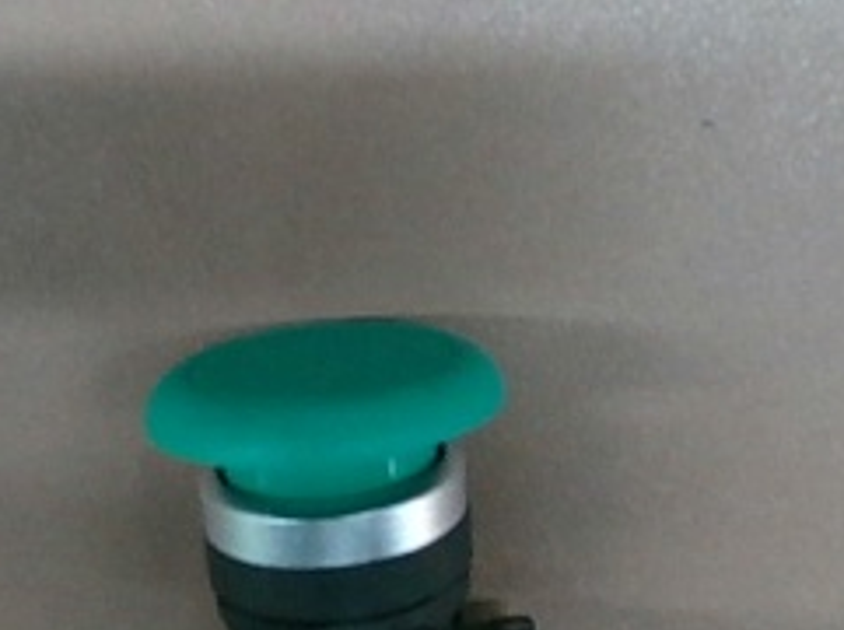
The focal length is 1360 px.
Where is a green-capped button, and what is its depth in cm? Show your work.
Pixel: (316, 414)
Endpoints: (160, 444), (502, 387)
Size in pixels = sqrt((502 - 160)**2 + (444 - 387)**2) = 347 px
True size ~ 3.6 cm
Depth = focal length * true size / size in pixels = 1360 * 3.6 / 347 = 14.1 cm
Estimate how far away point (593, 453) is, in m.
0.160
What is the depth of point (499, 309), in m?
0.158
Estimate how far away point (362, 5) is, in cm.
15.2
